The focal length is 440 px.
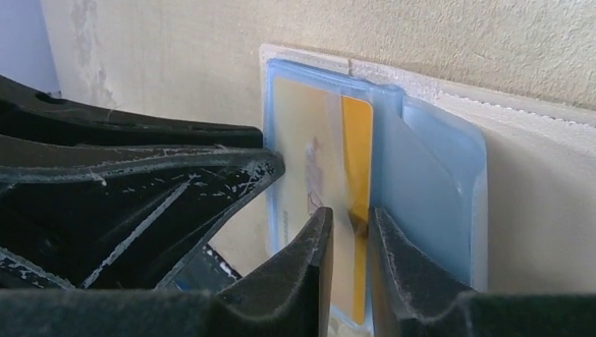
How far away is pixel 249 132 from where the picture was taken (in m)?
0.18

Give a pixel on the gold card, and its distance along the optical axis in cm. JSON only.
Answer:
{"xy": [359, 143], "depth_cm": 14.8}

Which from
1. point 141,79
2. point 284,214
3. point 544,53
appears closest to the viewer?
point 544,53

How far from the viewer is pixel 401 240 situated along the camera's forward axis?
0.11 metres

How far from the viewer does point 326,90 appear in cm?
15.8

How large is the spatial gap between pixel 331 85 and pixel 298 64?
0.03 meters

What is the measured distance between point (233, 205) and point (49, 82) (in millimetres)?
590

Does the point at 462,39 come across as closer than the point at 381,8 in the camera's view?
Yes

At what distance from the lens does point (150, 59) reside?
12.31 inches

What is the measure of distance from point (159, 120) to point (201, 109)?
88mm

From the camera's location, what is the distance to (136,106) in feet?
1.20

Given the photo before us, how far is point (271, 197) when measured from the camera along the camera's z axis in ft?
0.68

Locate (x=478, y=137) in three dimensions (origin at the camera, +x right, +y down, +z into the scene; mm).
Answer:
(49, -8, 115)

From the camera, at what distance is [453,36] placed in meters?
0.12

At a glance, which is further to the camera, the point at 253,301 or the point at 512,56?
the point at 512,56

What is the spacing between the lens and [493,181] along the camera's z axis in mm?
116

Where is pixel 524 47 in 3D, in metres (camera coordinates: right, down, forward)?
(0.054, -0.029, 0.100)

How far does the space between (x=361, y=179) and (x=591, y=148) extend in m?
0.07
